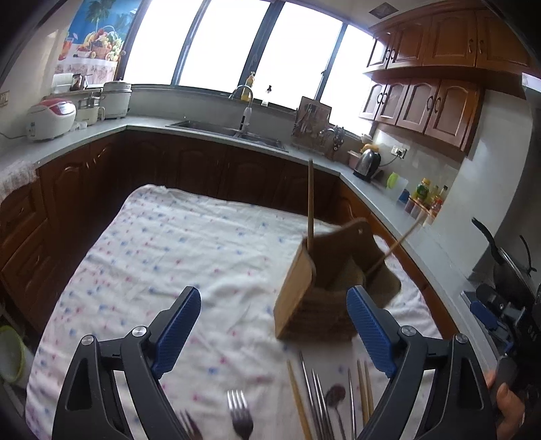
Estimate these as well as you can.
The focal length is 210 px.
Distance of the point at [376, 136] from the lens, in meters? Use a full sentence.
The range from the camera to the point at [376, 136] is 1.844m.

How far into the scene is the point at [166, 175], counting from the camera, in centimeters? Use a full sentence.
The point at [166, 175] is at a depth of 116.3cm.

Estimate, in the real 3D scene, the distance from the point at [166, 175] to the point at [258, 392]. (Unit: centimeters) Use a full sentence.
Between the point at [166, 175] and the point at [258, 392], the distance is 128.6cm.

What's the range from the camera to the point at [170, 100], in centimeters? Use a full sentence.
The point at [170, 100] has a depth from the camera of 137.7cm.

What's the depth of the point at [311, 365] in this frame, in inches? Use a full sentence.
The z-distance from the camera to the point at [311, 365] is 10.3in.

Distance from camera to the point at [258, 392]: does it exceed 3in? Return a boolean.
true

